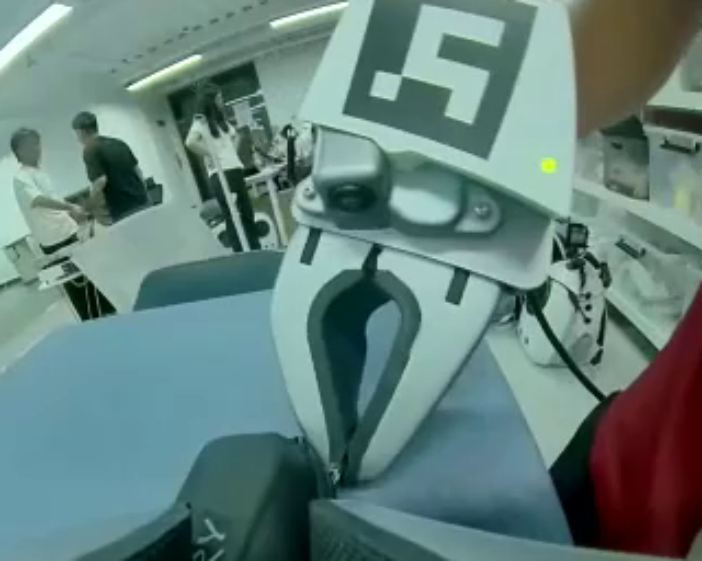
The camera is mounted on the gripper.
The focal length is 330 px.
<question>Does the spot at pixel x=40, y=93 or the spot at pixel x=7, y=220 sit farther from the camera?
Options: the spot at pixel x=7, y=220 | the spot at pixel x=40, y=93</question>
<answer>the spot at pixel x=7, y=220</answer>
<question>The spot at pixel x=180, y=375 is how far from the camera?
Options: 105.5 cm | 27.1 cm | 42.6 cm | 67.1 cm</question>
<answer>27.1 cm</answer>
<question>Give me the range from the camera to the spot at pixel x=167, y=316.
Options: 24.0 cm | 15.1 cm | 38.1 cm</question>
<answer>38.1 cm</answer>
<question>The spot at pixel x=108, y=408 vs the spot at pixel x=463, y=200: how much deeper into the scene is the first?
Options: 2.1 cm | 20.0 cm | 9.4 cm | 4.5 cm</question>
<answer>9.4 cm</answer>
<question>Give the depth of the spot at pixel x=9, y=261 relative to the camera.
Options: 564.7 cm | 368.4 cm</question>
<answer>368.4 cm</answer>
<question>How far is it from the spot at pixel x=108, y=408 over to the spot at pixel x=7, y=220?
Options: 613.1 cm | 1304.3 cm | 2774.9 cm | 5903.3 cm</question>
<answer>613.1 cm</answer>
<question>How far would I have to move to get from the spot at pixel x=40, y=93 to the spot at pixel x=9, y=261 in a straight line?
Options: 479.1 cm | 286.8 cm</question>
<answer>286.8 cm</answer>
